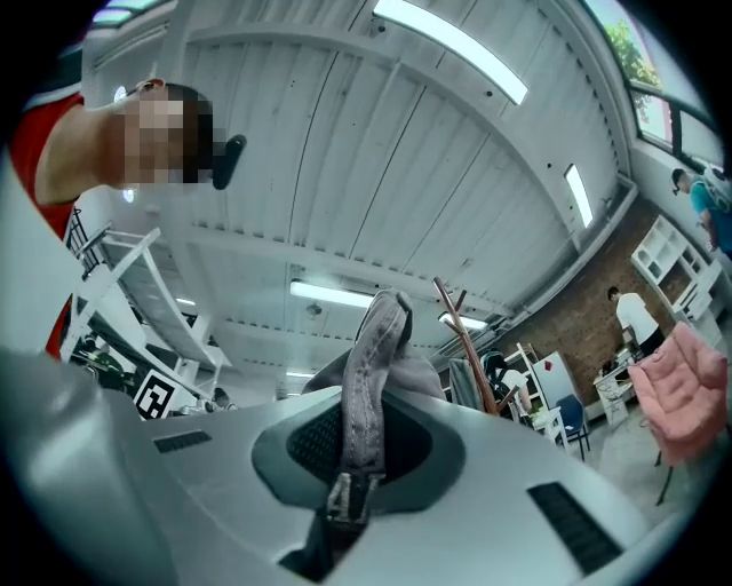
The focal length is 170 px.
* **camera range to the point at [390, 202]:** 1.606 m
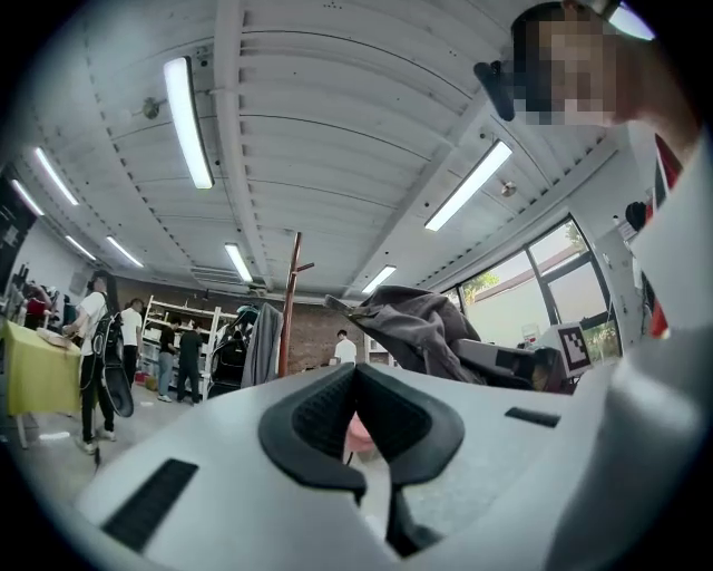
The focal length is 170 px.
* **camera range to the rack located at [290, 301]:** 0.657 m
